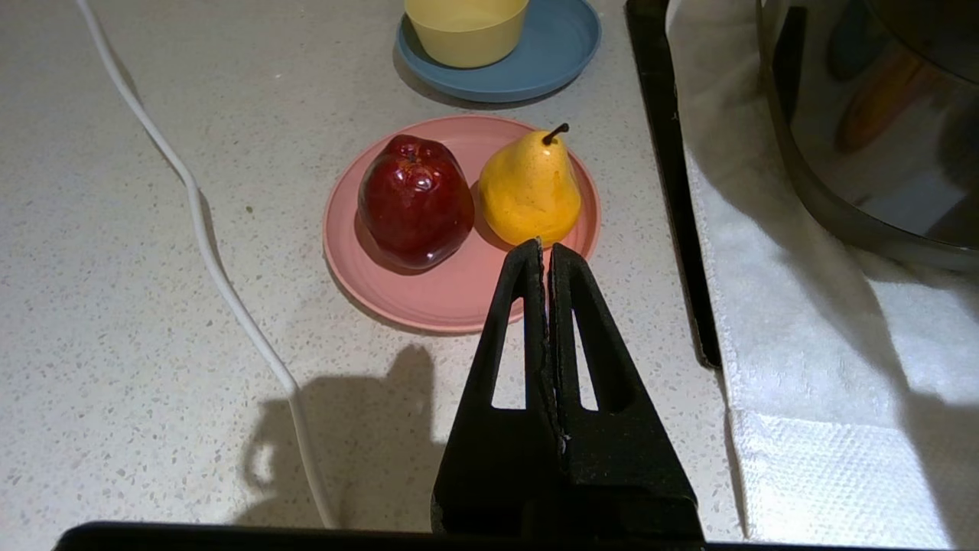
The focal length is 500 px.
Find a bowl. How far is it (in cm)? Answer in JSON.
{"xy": [450, 37], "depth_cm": 42.8}
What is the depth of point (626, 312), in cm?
32.8
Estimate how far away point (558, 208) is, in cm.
32.4
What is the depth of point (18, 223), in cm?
38.5
